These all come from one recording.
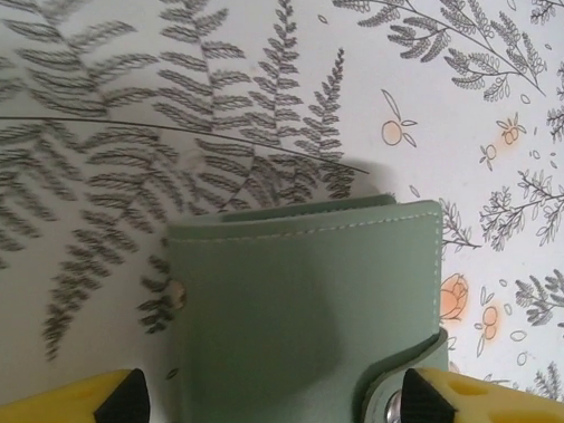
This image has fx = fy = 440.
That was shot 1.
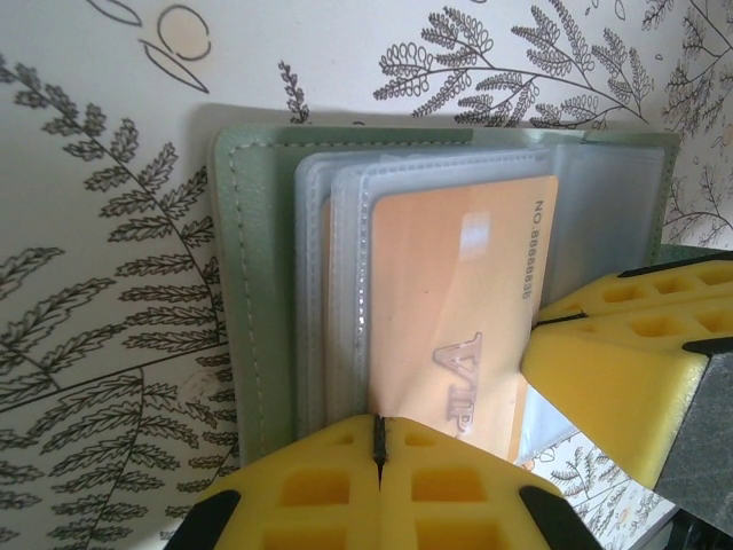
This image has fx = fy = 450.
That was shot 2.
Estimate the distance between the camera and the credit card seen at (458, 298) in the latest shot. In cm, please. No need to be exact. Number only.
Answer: 10
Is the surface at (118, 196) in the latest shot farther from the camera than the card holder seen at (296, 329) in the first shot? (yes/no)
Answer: no
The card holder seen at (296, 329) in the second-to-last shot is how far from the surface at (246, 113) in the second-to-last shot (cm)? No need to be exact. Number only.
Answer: 6
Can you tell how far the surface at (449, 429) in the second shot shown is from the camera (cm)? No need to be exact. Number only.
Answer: 11
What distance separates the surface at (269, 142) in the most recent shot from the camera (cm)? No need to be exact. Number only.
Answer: 8
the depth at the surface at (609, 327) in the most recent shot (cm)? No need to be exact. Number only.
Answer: 11
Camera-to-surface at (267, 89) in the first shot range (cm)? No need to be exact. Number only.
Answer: 12
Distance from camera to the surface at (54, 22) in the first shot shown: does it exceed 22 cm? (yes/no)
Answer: no
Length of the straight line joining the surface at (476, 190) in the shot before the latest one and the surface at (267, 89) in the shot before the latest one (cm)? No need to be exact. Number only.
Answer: 9
